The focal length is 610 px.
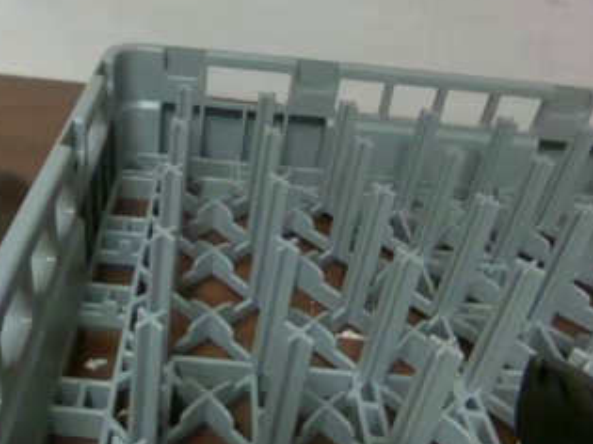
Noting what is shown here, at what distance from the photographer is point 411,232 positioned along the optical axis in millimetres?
428

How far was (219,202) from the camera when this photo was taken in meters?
0.41

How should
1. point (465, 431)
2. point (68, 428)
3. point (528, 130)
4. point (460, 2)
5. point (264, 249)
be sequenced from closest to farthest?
point (68, 428) → point (465, 431) → point (264, 249) → point (528, 130) → point (460, 2)

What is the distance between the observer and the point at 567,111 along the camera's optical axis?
1.523ft

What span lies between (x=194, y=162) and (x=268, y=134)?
0.07m

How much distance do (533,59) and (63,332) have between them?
51.6 cm

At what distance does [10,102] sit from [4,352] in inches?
14.86

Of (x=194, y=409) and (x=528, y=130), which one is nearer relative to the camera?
(x=194, y=409)

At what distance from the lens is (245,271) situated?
1.248 ft

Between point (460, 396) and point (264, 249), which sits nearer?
point (460, 396)

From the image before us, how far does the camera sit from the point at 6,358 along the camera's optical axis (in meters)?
0.22

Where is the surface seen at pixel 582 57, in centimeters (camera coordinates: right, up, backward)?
(26.9, 15.8, -61.6)

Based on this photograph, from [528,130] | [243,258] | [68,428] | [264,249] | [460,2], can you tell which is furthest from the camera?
[460,2]

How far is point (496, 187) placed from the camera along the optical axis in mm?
442

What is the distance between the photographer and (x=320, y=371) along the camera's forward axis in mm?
306

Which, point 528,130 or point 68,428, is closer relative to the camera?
point 68,428

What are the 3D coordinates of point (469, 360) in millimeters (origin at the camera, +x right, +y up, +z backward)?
(84, -68, -323)

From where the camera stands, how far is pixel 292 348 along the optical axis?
226mm

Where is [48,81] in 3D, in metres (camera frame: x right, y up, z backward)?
(-0.249, 0.141, -0.578)

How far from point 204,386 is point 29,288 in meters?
0.10

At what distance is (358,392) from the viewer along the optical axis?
30.1cm

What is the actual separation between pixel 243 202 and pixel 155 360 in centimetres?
21.3

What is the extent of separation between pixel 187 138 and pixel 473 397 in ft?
0.82
